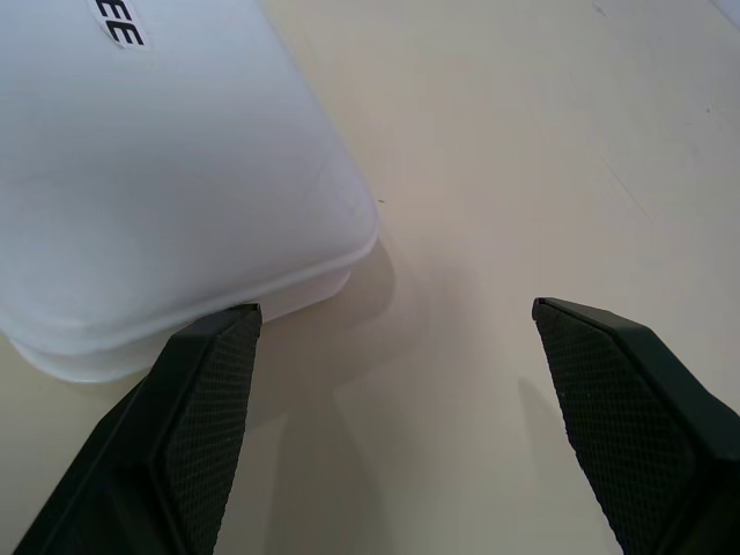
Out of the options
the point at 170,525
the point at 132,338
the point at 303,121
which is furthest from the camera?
the point at 303,121

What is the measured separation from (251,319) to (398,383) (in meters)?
0.054

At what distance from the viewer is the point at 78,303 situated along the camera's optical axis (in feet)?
0.256

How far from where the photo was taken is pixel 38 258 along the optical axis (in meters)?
0.079

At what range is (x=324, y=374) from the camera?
0.117 metres

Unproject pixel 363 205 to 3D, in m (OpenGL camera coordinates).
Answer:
(0.000, 0.017, -0.111)

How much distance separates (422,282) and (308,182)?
0.053 m

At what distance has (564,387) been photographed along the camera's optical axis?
3.52 inches

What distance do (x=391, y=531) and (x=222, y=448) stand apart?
0.173 feet

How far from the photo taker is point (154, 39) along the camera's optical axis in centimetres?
10.7

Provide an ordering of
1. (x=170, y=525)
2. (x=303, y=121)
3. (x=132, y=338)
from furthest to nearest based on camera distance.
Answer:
(x=303, y=121)
(x=132, y=338)
(x=170, y=525)

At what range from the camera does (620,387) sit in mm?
69

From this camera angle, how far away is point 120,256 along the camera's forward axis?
83mm

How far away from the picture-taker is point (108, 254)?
82 mm

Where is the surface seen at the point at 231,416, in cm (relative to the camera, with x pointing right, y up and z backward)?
(-2.3, -2.4, -7.9)

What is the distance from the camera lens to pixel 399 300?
0.136 meters

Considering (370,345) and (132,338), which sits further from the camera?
(370,345)

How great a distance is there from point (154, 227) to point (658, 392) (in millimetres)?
88

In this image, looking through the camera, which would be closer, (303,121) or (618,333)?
(618,333)

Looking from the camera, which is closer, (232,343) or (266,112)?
(232,343)

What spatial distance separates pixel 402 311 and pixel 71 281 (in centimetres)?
8.4

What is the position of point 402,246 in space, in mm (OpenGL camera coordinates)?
(12, 9, -144)

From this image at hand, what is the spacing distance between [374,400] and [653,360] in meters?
0.068
